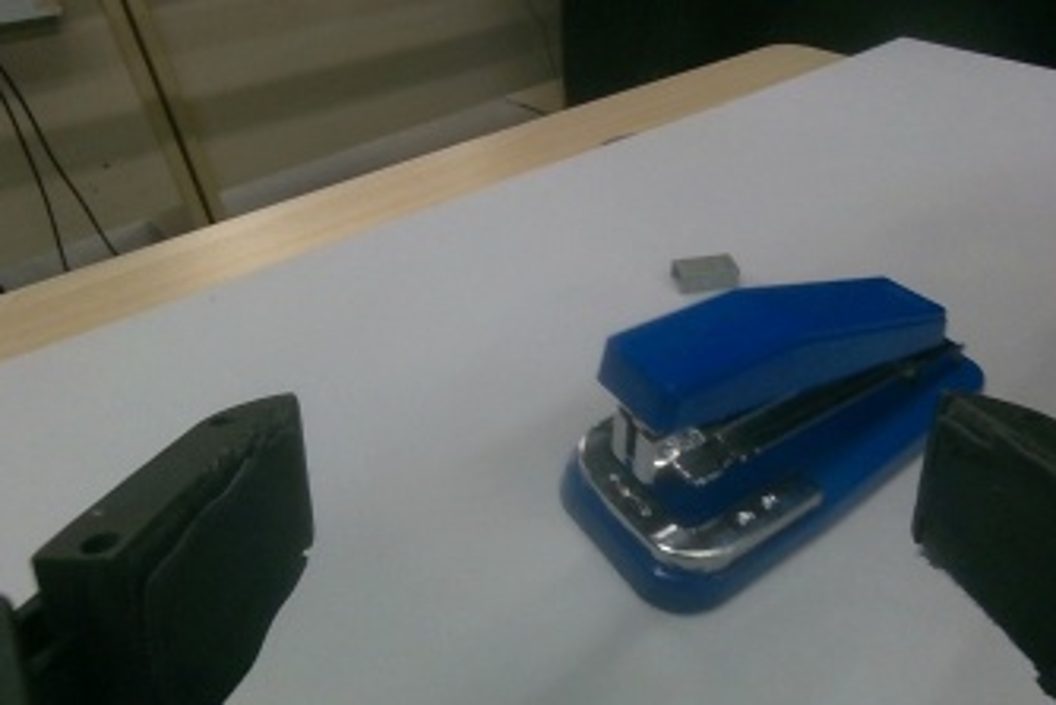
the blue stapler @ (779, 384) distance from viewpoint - 16.1 centimeters.
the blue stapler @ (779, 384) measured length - 11.7 centimeters.
